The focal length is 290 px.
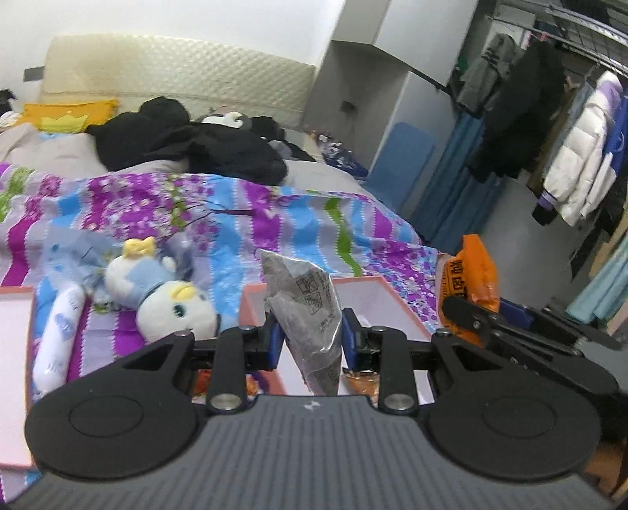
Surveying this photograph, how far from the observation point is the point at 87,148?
714 millimetres

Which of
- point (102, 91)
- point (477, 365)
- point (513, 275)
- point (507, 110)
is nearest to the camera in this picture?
point (477, 365)

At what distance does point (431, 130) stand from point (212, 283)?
2.08 m

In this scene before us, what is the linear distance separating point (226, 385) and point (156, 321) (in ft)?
1.29

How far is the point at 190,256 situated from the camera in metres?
0.58

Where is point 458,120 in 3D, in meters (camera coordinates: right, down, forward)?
(1.216, -1.058, 2.087)

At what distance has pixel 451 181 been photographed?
7.438ft

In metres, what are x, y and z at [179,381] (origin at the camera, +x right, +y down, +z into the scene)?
(-0.038, 0.038, 0.071)

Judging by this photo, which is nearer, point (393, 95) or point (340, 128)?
point (393, 95)

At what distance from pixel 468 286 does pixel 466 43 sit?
2411mm

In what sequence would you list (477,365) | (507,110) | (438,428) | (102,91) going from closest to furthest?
1. (438,428)
2. (477,365)
3. (507,110)
4. (102,91)

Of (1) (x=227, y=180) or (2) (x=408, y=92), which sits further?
(2) (x=408, y=92)

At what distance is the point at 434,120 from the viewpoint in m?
1.98

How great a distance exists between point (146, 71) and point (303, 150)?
3.610 ft

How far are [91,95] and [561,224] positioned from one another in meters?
3.21

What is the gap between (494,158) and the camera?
1236mm

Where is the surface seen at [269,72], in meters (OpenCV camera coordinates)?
(-0.290, -1.137, 1.669)

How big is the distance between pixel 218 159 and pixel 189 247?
35.5 centimetres

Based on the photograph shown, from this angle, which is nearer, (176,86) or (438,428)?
(438,428)

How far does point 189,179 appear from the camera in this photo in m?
0.69

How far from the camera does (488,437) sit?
42 millimetres

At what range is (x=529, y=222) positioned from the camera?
5.870 feet

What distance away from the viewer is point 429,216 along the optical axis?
247.6cm
